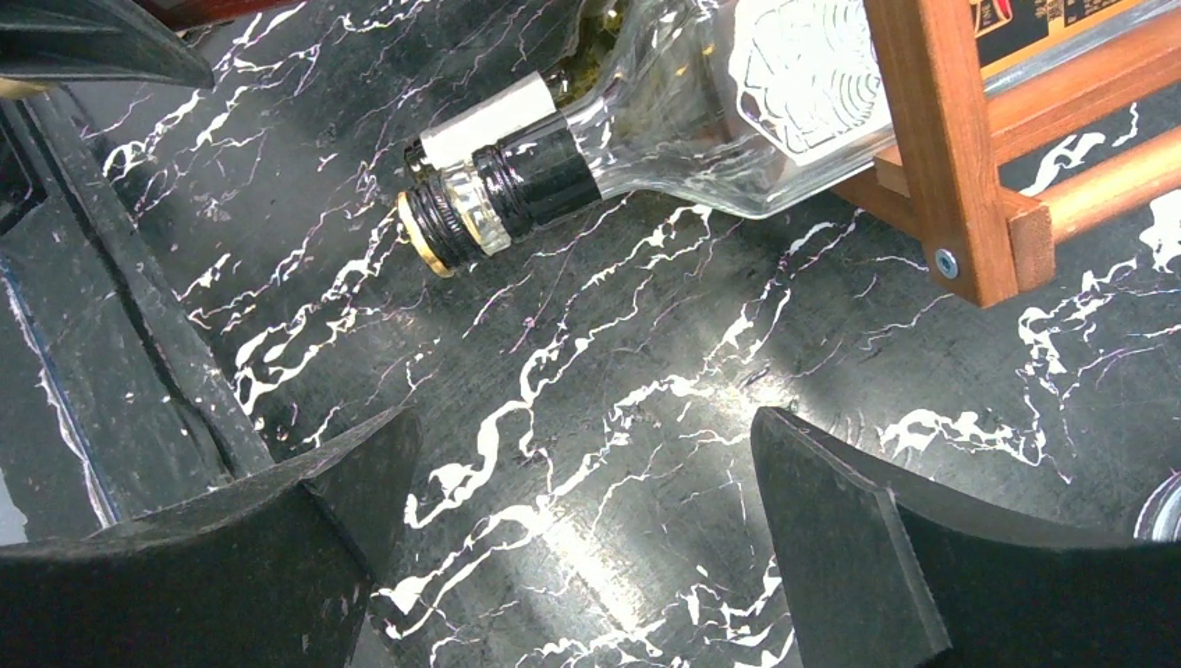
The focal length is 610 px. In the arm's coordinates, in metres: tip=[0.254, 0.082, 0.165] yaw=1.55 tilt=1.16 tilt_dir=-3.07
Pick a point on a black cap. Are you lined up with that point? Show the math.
Black cap: at (557, 139)
Where the gripper would land if it went straight down: (652, 463)
Gap right in the image ≈ -0.006 m
Gap up in the image ≈ 0.075 m
Image right, in the arm's axes = (cos(yaw), sin(yaw)) = (cos(1.55), sin(1.55)) = (0.021, 1.000)
Image up, in the arm's axes = (-sin(yaw), cos(yaw)) = (-1.000, 0.021)
Move = gap right × image right + gap up × image up = -0.006 × (0.021, 1.000) + 0.075 × (-1.000, 0.021) = (-0.075, -0.004) m
Goal = tip + move = (0.254, 0.082) + (-0.075, -0.004) = (0.179, 0.078) m
Length of the move = √((-0.075)² + (-0.004)²) = 0.075 m
Lined up (within 0.02 m)? 0.075 ≥ 0.02, so no
